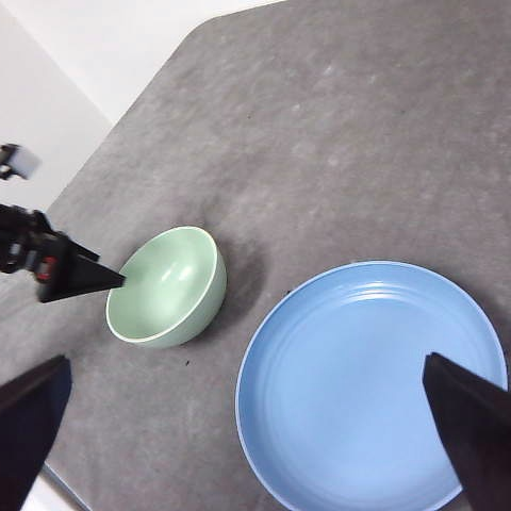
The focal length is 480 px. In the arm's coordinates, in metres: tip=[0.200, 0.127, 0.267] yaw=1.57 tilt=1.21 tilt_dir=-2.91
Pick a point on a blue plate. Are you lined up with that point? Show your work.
Blue plate: at (372, 383)
Spot straight below the gripper: below the image
Error right in the image ≈ -0.033 m
Error up in the image ≈ 0.119 m
Image right, in the arm's axes = (cos(yaw), sin(yaw)) = (cos(1.57), sin(1.57)) = (0.001, 1.000)
Image up, in the arm's axes = (-sin(yaw), cos(yaw)) = (-1.000, 0.001)
Move = error right × image right + error up × image up = -0.033 × (0.001, 1.000) + 0.119 × (-1.000, 0.001) = (-0.119, -0.033) m
New position = tip + move = (0.200, 0.127) + (-0.119, -0.033) = (0.081, 0.094) m
Length of the move = √((-0.119)² + (-0.033)²) = 0.123 m
Lined up (within 0.02 m)? 0.123 ≥ 0.02, so no
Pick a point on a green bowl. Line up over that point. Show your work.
Green bowl: at (168, 287)
Spot straight below the gripper: below the image
Error right in the image ≈ -0.235 m
Error up in the image ≈ 0.288 m
Image right, in the arm's axes = (cos(yaw), sin(yaw)) = (cos(1.57), sin(1.57)) = (0.001, 1.000)
Image up, in the arm's axes = (-sin(yaw), cos(yaw)) = (-1.000, 0.001)
Move = error right × image right + error up × image up = -0.235 × (0.001, 1.000) + 0.288 × (-1.000, 0.001) = (-0.288, -0.235) m
New position = tip + move = (0.200, 0.127) + (-0.288, -0.235) = (-0.088, -0.108) m
Length of the move = √((-0.288)² + (-0.235)²) = 0.372 m
Lined up before the move (within 0.02 m)? 0.372 ≥ 0.02, so no
